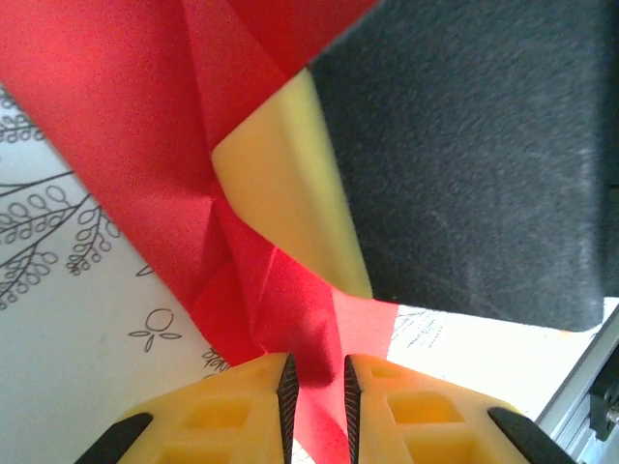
Seen from the camera, the yellowish reverse @ (x=280, y=193) lies at a depth of 0.061 m.
The image puts point (x=443, y=317) at a depth of 0.152 m.
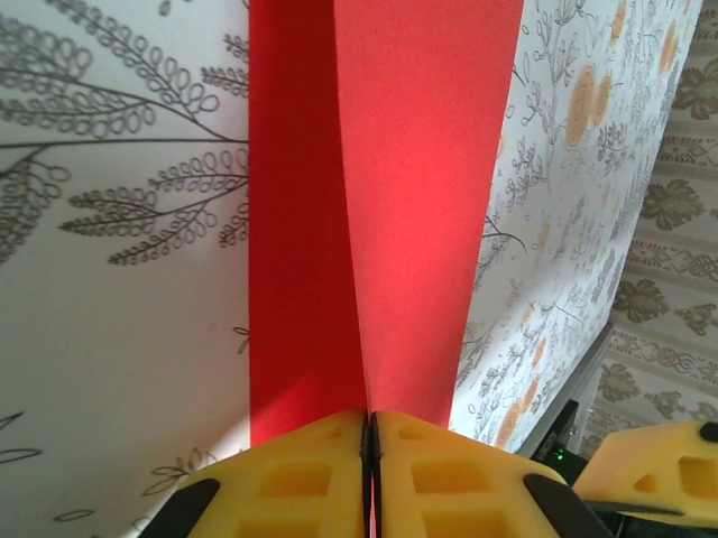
Seen from the camera, the red sheet @ (x=393, y=191) lies at a depth of 0.097 m.
The image puts point (x=293, y=415) at a depth of 0.093 m.
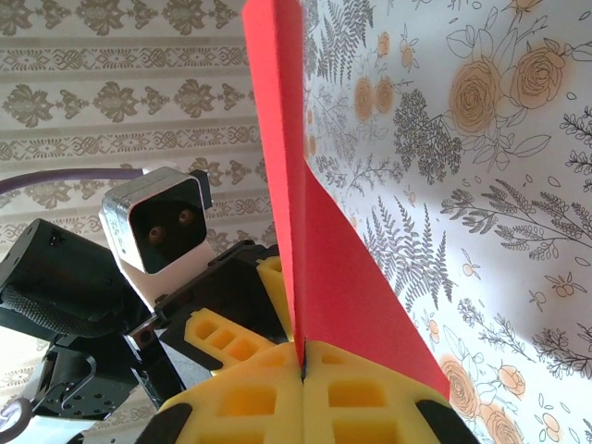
Seen from the camera, point (x=190, y=274) lies at a depth of 0.211 m.
The image puts point (x=448, y=217) at a depth of 0.241 m.
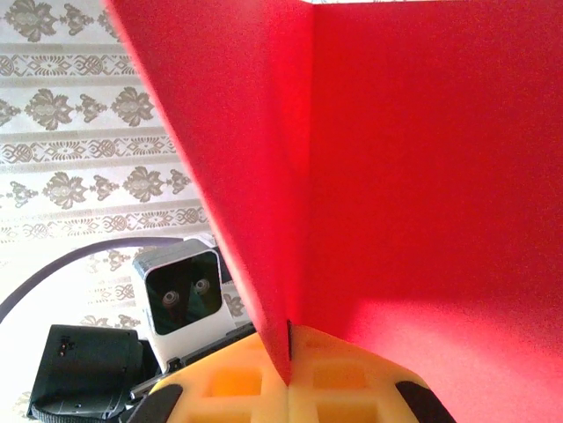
Seen from the camera, the paper @ (x=422, y=176) lies at a depth of 0.115 m.
The image puts point (x=152, y=269) at a depth of 0.179 m.
